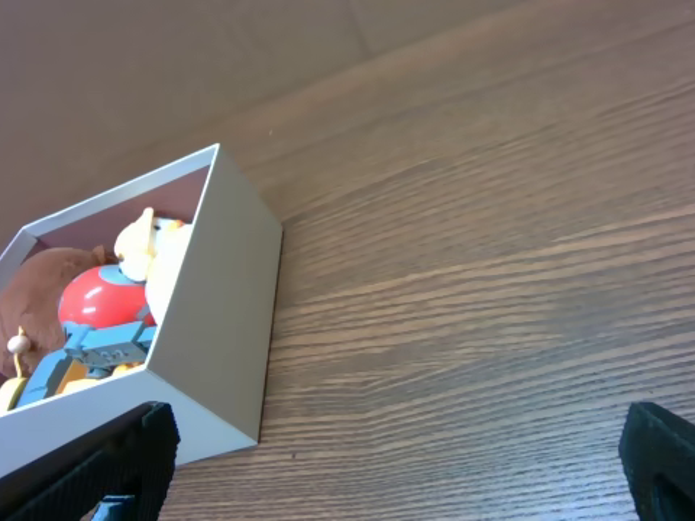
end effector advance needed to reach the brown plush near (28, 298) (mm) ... 202
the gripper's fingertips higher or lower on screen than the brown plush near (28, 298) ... lower
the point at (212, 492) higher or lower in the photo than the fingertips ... lower
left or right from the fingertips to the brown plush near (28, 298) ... left
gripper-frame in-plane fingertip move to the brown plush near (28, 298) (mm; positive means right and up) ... -248, -85
